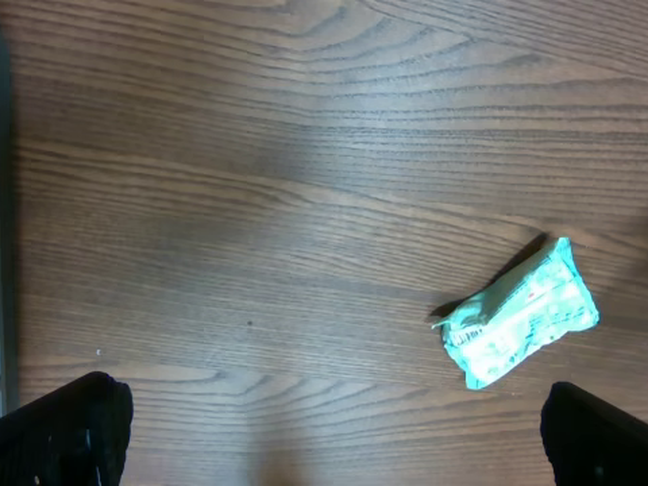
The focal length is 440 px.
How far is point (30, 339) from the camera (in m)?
0.33
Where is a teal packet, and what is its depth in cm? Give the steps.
Position in the image: (536, 305)
Endpoints: (449, 352), (581, 278)
Apparent size = √((581 − 449)² + (352 − 278)²) = 151 px
Actual size ≈ 11.7 cm
Distance = focal length × actual size ÷ apparent size = 440 × 11.7 ÷ 151 = 34.1 cm
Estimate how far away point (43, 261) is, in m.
0.31
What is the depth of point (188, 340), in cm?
34.6
